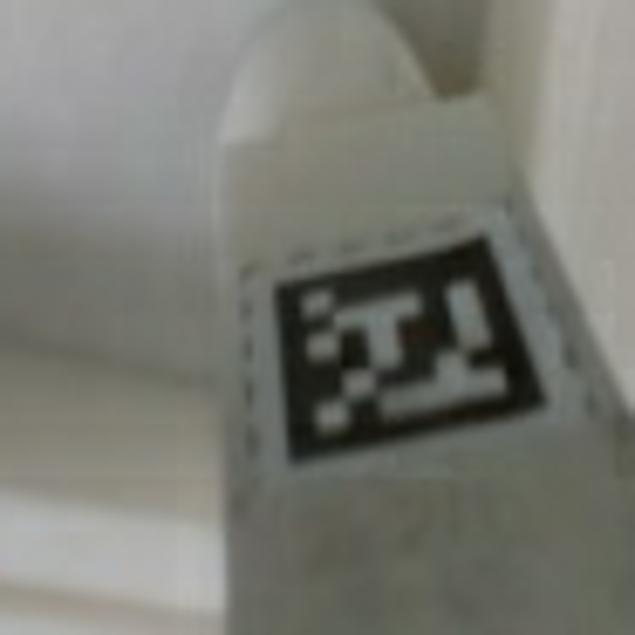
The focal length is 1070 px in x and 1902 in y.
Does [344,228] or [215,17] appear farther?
[215,17]

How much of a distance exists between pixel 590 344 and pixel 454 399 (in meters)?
0.012

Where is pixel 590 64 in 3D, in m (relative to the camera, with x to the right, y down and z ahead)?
(0.032, -0.017, 0.127)

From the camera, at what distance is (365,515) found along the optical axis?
0.077 metres

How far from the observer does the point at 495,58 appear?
147mm

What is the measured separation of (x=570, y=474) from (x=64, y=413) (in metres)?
0.086

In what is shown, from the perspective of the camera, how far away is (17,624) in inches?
5.26

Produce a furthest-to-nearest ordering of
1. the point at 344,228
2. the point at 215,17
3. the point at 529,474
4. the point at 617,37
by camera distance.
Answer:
the point at 215,17, the point at 617,37, the point at 344,228, the point at 529,474

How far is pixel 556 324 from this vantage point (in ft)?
0.294

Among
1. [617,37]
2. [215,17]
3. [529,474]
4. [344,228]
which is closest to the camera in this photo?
[529,474]

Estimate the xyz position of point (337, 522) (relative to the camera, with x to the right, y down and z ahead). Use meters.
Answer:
(0.001, 0.008, 0.077)

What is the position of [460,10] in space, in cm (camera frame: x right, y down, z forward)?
(2.0, -2.4, 15.1)

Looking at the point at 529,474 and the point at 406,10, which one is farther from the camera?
the point at 406,10

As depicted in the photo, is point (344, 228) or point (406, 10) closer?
point (344, 228)

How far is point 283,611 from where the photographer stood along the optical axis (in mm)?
71

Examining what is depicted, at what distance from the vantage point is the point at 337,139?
0.383ft

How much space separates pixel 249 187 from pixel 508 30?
4.6cm

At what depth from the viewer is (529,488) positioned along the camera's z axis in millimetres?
77

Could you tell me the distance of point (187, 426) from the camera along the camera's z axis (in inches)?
5.85

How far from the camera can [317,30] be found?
0.468ft

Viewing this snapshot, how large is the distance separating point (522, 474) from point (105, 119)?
3.37 inches

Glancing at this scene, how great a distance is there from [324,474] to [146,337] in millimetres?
79

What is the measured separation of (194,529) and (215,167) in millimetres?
31
